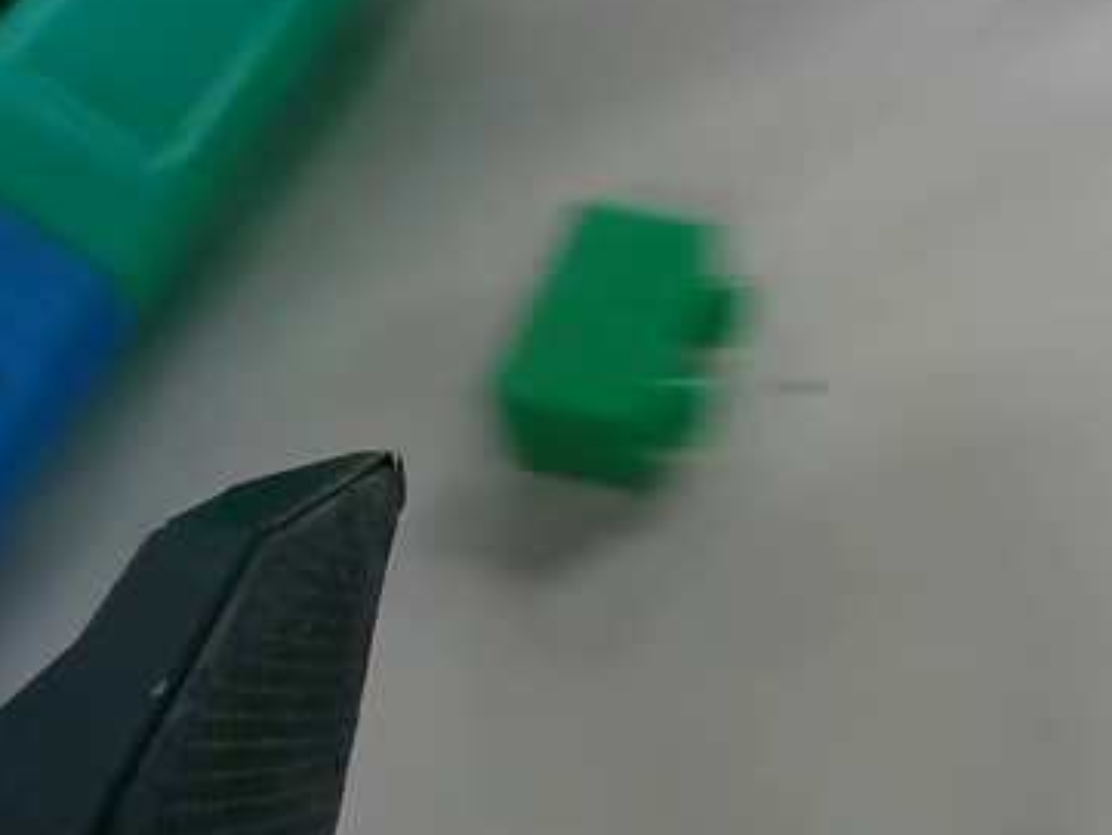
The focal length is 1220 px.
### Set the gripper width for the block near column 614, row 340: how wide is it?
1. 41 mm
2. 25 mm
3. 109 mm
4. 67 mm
2.

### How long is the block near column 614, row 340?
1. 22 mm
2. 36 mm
2.

